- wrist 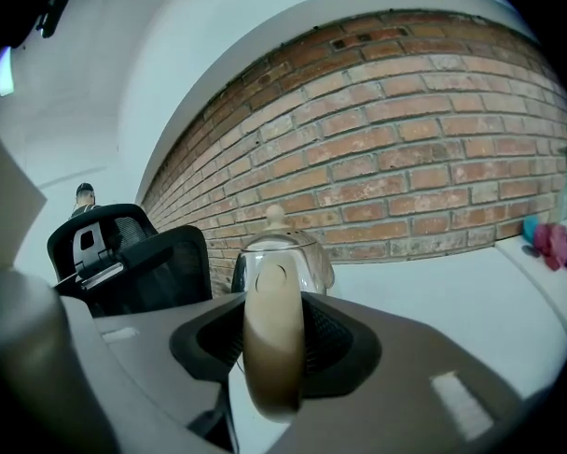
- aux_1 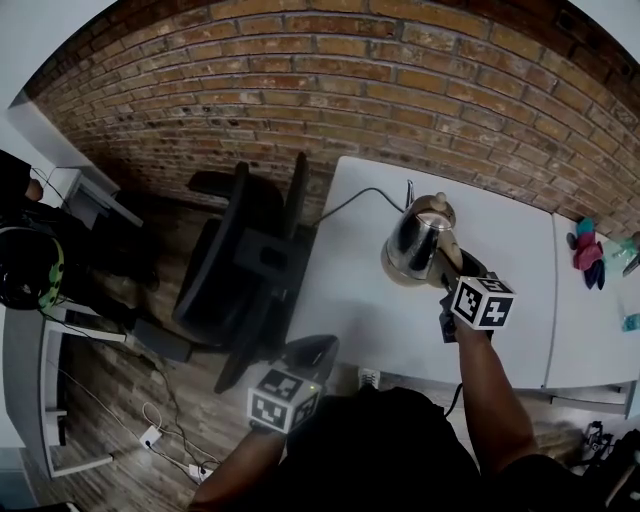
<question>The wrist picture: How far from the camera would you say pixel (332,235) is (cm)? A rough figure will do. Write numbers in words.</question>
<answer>Forty-one centimetres</answer>
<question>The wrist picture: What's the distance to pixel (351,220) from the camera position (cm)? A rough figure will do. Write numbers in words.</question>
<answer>Thirty-seven centimetres</answer>
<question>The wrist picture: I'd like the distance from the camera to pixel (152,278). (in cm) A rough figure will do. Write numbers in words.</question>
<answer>Twenty-four centimetres</answer>
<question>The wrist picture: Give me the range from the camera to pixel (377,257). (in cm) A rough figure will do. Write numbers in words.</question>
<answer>Thirty-seven centimetres</answer>
